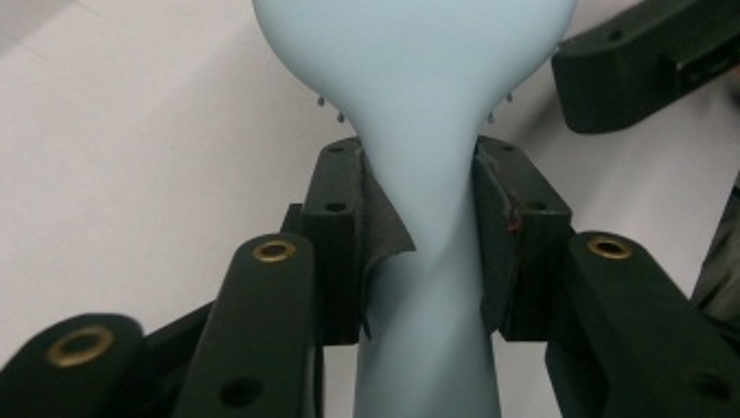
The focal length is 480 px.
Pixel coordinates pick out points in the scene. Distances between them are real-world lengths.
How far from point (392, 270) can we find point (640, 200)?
0.435 feet

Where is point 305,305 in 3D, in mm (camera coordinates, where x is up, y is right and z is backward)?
(-13, -9, -64)

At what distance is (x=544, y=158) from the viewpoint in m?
0.186

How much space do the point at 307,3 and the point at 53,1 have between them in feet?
0.663

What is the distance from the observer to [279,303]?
0.064 m

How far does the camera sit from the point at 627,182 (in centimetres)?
18.1

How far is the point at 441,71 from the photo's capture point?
87 millimetres

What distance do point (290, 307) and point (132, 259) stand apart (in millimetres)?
134

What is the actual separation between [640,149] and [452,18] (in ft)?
0.457

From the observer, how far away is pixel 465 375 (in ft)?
0.266

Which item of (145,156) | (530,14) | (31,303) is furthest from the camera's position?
(145,156)

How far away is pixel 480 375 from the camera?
83 mm

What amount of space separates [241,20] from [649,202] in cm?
19.1

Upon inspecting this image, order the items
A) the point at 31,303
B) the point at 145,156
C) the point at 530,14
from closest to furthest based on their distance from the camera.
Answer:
the point at 530,14, the point at 31,303, the point at 145,156

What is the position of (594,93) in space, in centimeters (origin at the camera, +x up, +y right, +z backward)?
(2.4, 4.6, -9.4)

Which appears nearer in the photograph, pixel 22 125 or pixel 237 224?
pixel 237 224

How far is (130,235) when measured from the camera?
17.8cm

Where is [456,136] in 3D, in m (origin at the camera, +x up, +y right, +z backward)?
(0.014, 0.016, -0.089)

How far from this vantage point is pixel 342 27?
8.8 centimetres

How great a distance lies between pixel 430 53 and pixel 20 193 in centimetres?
17.7

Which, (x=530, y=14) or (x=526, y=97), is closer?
(x=530, y=14)

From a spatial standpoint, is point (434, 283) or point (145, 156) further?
point (145, 156)

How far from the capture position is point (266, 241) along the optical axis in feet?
0.255
